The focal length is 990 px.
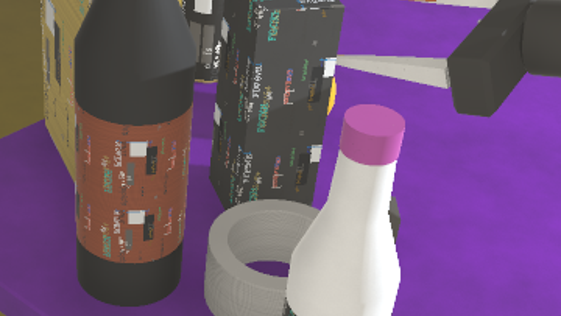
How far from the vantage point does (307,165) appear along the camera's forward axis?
0.760 metres

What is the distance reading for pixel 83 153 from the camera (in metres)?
0.633

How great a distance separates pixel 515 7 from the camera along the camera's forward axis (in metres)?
0.748

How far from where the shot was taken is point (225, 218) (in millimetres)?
707

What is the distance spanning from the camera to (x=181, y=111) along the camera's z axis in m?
0.621

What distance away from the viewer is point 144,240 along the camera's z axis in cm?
65.7

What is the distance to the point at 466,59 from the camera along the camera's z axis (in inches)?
27.63

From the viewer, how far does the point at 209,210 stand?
793 mm

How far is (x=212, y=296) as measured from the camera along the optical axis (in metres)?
0.685
